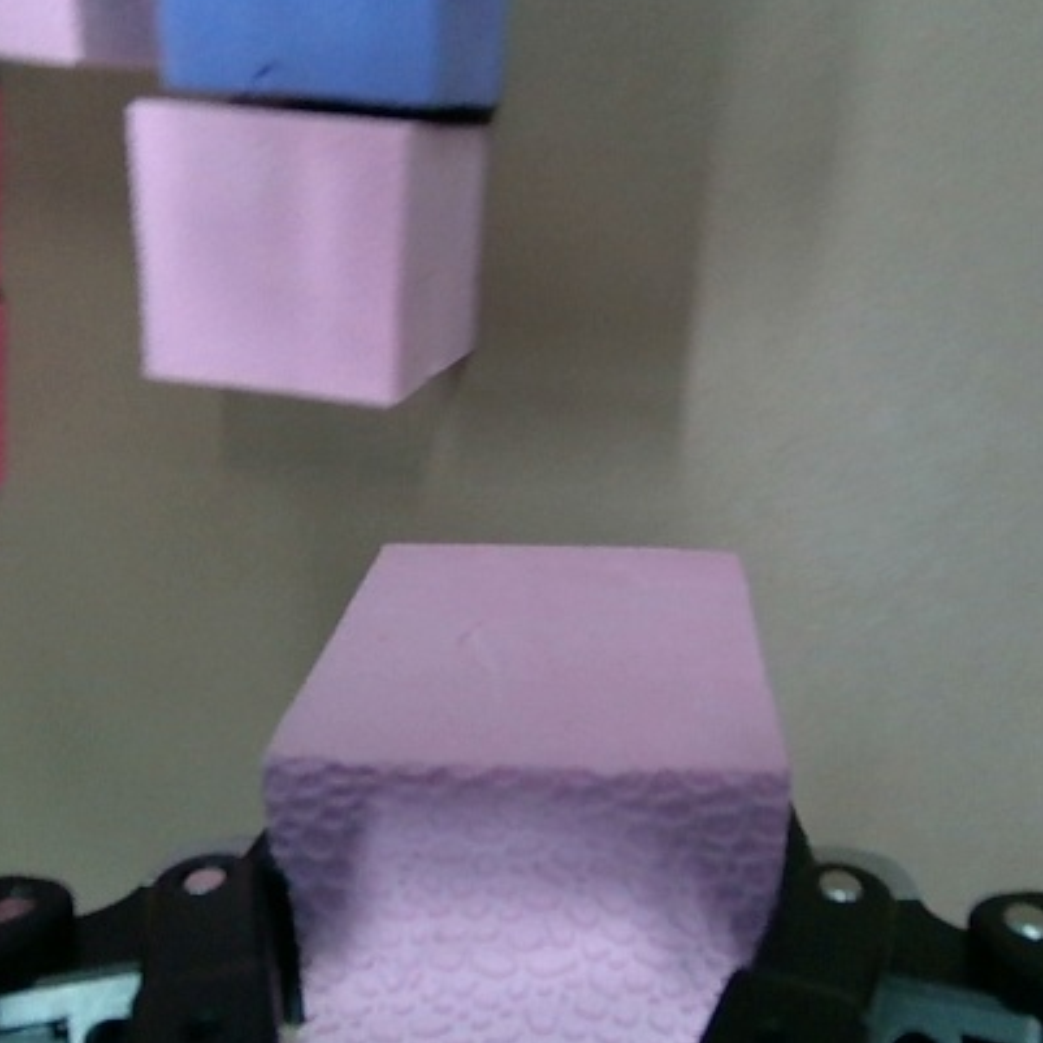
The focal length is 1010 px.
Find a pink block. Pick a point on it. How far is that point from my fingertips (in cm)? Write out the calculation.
Where the fingertips would meet: pixel (550, 824), depth ≈ 16.4 cm
Pink block: pixel (529, 789), depth ≈ 10.9 cm
Forward = object depth − fingertip depth = 10.9 − 16.4 = -5.5 cm
Right of the fingertips ≈ 0.1 cm
Down from the fingertips ≈ -2.5 cm
Total distance = √(forward² + right² + down²) = √((-5.5)² + 0.1² + (-2.5)²) = 6.0 cm
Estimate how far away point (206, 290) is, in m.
0.219
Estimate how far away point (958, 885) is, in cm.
30.7
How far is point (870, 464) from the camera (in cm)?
27.1
